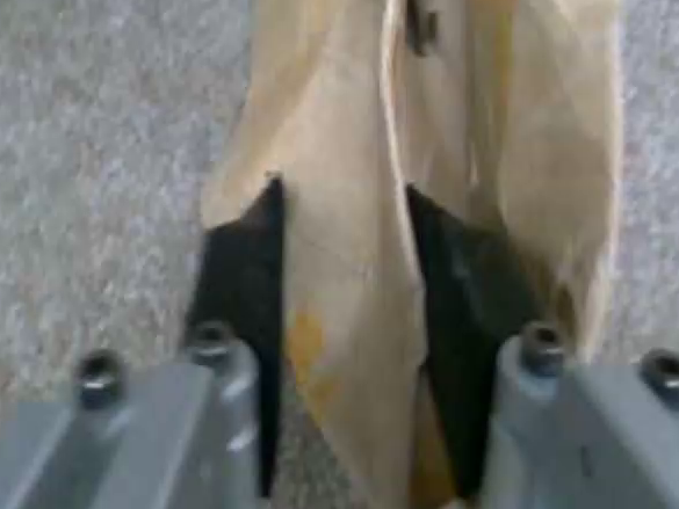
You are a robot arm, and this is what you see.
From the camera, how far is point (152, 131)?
15.6 cm

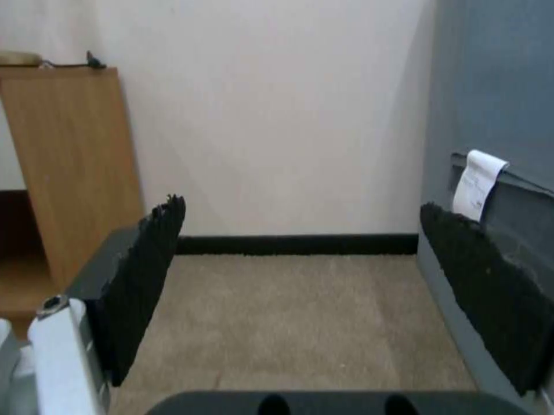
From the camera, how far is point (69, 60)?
80.7 cm

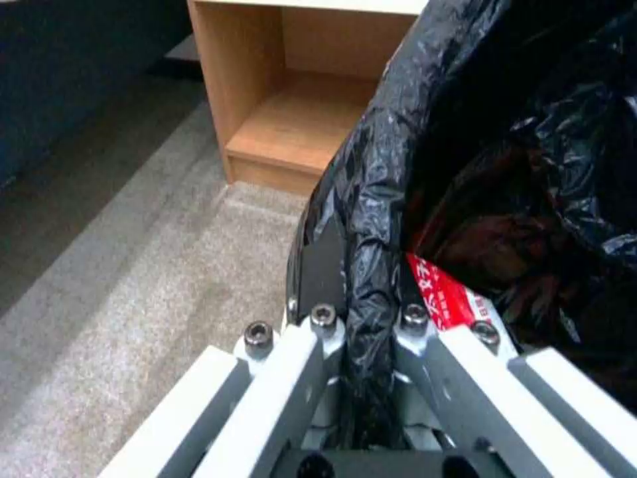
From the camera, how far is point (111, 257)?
59.1 cm

